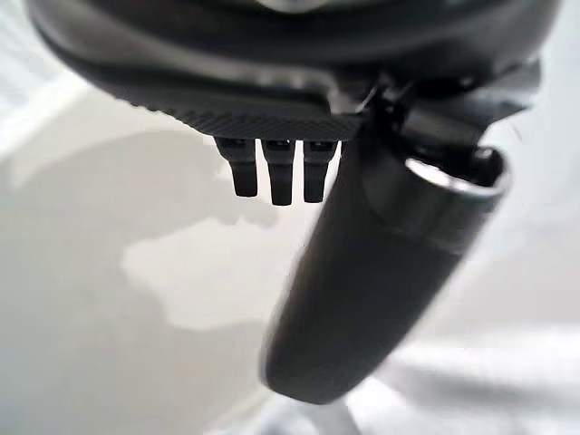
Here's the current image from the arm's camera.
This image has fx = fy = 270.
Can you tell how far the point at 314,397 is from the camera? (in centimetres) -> Roughly 12.4 cm.
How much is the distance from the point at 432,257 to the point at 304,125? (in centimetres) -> Roughly 4.3 cm.
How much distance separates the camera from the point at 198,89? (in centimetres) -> Roughly 5.4 cm.
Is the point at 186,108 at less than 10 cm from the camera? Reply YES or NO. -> YES.
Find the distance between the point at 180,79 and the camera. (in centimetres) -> Roughly 5.2 cm.
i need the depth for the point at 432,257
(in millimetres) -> Roughly 63 mm.
